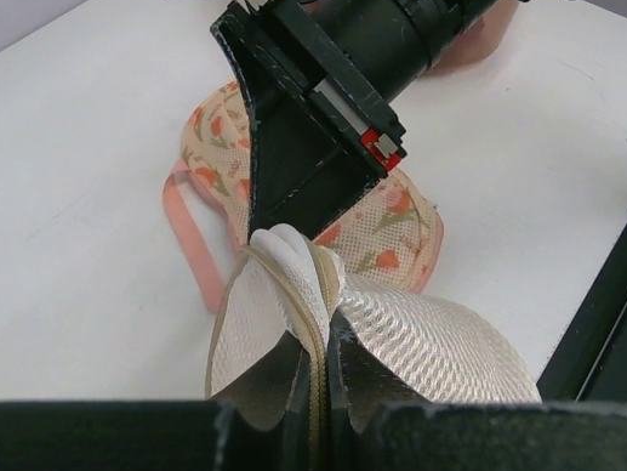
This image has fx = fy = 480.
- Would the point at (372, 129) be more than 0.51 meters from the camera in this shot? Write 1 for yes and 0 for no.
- 0
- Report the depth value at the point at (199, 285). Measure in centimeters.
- Roughly 43 centimeters.
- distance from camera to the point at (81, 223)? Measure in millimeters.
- Roughly 466 millimeters.
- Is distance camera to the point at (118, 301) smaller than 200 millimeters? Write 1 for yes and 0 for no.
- 0
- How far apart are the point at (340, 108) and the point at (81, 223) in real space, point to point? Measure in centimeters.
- Roughly 35 centimeters.
